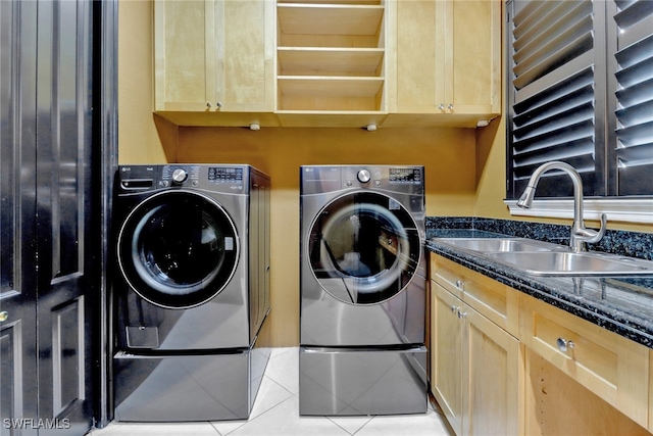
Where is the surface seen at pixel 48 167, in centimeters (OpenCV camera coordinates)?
(-112, -20, 123)

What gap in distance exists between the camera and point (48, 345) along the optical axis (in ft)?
4.06

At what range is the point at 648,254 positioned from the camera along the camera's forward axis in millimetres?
1116

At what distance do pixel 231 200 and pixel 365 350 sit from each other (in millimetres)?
1027

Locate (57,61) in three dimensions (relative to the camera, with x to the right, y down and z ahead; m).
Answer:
(-1.10, -0.64, 1.26)

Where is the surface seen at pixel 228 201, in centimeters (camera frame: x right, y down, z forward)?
(-48, -8, 150)

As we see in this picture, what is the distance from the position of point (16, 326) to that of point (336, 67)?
2126mm

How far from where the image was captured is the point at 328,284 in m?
1.59

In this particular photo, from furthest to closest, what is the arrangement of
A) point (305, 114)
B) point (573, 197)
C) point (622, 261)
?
1. point (305, 114)
2. point (573, 197)
3. point (622, 261)

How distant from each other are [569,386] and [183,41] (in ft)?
7.80

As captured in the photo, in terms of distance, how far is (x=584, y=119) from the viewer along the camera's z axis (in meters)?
1.39

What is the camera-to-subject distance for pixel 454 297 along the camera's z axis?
138 cm

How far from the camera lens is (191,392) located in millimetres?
1536

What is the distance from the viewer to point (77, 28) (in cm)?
136

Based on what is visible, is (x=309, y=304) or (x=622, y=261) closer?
(x=622, y=261)

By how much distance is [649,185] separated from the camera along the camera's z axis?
44.7 inches

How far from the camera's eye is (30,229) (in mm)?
1166

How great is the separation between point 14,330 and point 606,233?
2307 millimetres

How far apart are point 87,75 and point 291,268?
162 cm

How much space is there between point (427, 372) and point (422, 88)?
5.35ft

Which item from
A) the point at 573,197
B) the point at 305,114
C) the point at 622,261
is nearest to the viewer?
the point at 622,261

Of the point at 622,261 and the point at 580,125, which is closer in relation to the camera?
the point at 622,261
